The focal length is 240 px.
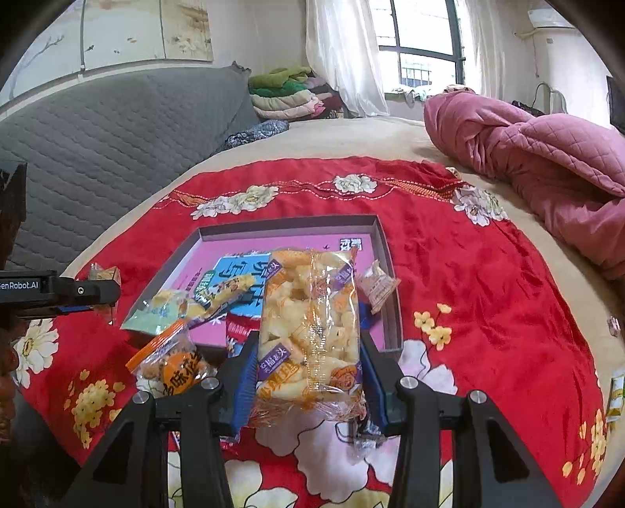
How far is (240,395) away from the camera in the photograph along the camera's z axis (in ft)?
0.231

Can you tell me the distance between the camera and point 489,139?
499mm

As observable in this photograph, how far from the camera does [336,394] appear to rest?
0.276 feet

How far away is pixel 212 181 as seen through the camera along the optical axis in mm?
652

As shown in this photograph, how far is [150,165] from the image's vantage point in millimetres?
748

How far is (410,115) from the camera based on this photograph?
2.316 m

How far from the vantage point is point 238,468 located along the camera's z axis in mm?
121

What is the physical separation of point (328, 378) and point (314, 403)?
0.50 inches

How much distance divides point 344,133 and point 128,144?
3.136 feet

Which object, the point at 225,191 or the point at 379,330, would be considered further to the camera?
the point at 225,191

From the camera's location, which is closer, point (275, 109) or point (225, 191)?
point (225, 191)

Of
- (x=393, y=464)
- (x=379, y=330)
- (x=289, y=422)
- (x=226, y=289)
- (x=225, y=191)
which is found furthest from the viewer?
(x=225, y=191)

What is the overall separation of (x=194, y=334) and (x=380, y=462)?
0.730ft

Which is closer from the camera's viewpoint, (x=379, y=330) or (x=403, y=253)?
(x=379, y=330)

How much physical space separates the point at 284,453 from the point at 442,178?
535mm

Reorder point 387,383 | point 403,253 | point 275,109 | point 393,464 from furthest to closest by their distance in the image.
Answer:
point 275,109, point 403,253, point 393,464, point 387,383

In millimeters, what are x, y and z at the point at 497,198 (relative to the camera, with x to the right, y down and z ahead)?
(459, -149, 460)

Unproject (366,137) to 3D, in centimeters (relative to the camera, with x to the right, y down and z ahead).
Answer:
(23.5, -51.5, 95.7)

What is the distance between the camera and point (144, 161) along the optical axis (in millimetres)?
717

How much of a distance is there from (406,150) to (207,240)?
73.5 cm

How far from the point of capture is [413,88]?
2.211 meters

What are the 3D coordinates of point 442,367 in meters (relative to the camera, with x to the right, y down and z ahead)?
(0.112, 0.094, 0.167)

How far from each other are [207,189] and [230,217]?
21.7 cm
